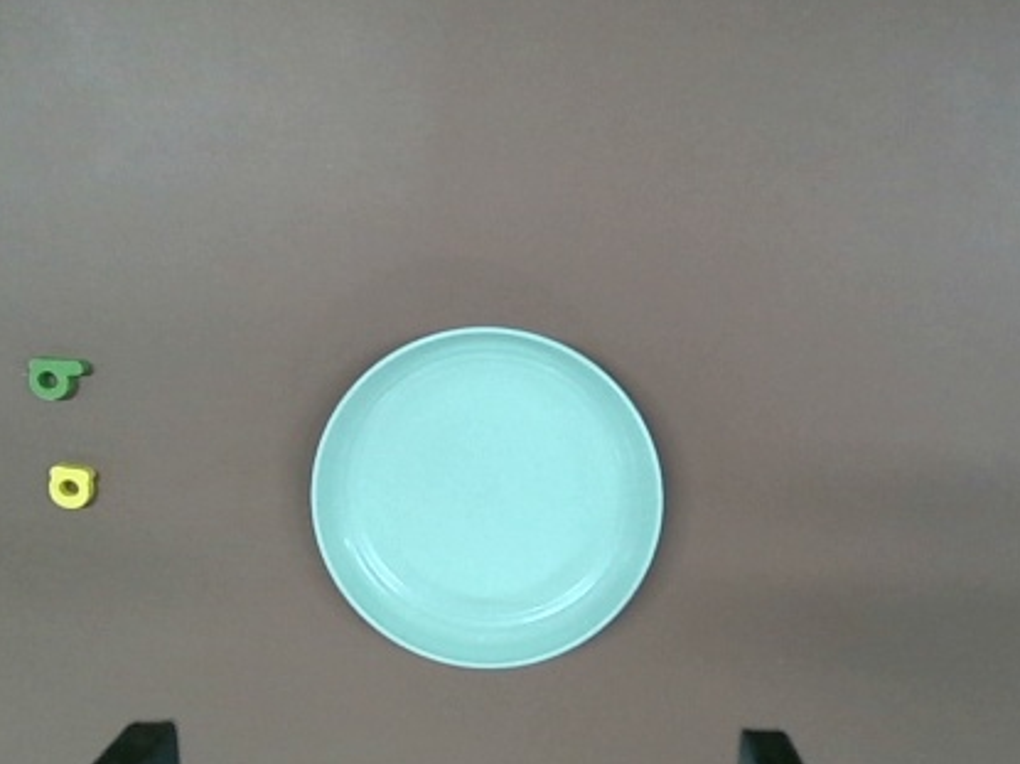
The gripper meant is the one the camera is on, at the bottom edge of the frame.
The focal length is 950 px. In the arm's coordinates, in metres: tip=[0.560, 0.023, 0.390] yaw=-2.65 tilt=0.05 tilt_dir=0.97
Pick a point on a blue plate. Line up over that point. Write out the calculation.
Blue plate: pixel (487, 499)
Where the gripper would land: (535, 414)
Error right in the picture ≈ -0.028 m
Error up in the picture ≈ -0.051 m
Picture right, in the arm's axes = (cos(yaw), sin(yaw)) = (cos(-2.65), sin(-2.65)) = (-0.882, -0.472)
Picture up, in the arm's axes = (-sin(yaw), cos(yaw)) = (0.472, -0.882)
Move = error right × picture right + error up × picture up = -0.028 × (-0.882, -0.472) + (-0.051) × (0.472, -0.882) = (0.001, 0.058) m
Target = tip + move = (0.560, 0.023) + (0.001, 0.058) = (0.561, 0.081) m
Distance to move = √(0.001² + 0.058²) = 0.058 m
Lined up before moving (within 0.02 m)? 0.058 ≥ 0.02, so no
